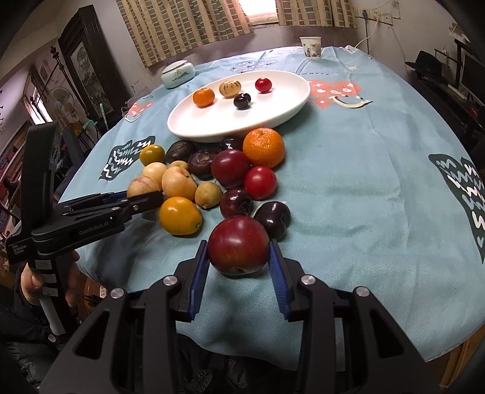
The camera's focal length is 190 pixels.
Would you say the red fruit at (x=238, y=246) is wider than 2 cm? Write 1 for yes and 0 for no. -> 1
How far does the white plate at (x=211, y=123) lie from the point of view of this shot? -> 29.7 cm
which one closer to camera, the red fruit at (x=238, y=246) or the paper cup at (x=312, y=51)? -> the red fruit
